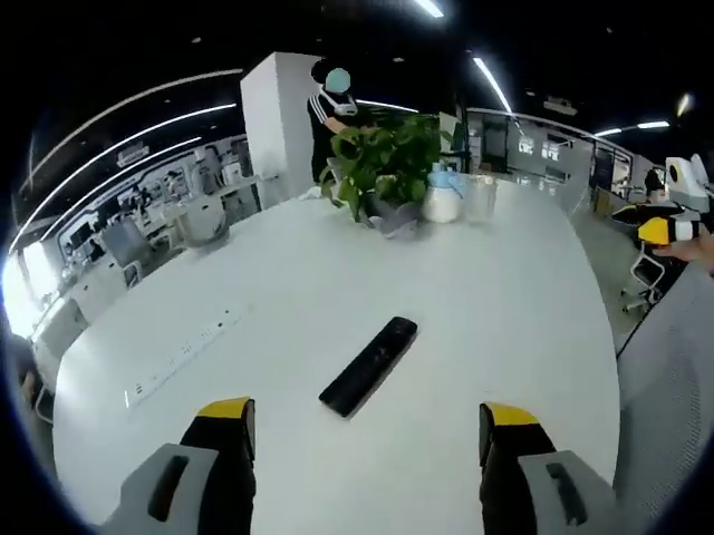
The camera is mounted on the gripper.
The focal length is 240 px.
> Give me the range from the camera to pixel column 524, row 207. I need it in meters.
Around 0.767 meters.
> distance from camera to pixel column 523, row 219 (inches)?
Roughly 26.0 inches from the viewpoint.
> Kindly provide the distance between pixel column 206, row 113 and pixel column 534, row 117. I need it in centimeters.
Roughly 677.7 centimeters in a straight line.
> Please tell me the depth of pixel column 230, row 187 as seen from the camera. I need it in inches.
It's about 84.2 inches away.
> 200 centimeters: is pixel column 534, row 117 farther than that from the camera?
Yes.
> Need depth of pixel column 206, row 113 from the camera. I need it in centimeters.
Its depth is about 284.4 centimeters.
